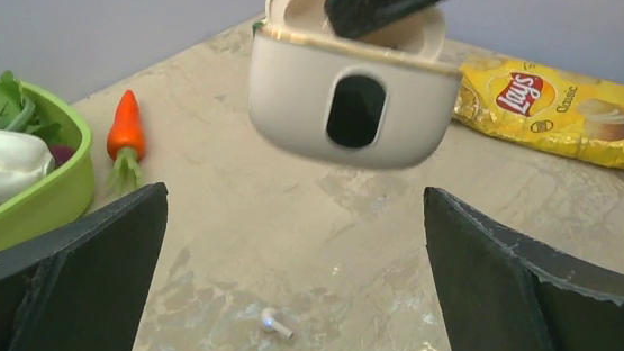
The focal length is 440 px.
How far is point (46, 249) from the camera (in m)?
0.09
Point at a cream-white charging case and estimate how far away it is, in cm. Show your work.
Location: (367, 101)
Edge pixels: (253, 46), (455, 100)
Apparent size = √((455 − 253)² + (100 − 46)²) = 209 px
Real size ≈ 5.2 cm
Distance from the camera = focal length × real size / apparent size = 440 × 5.2 / 209 = 10.9 cm
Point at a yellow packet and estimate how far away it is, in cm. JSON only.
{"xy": [541, 107], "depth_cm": 52.5}
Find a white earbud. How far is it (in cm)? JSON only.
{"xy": [271, 325], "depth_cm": 33.6}
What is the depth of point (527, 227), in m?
0.41
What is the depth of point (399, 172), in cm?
48.0
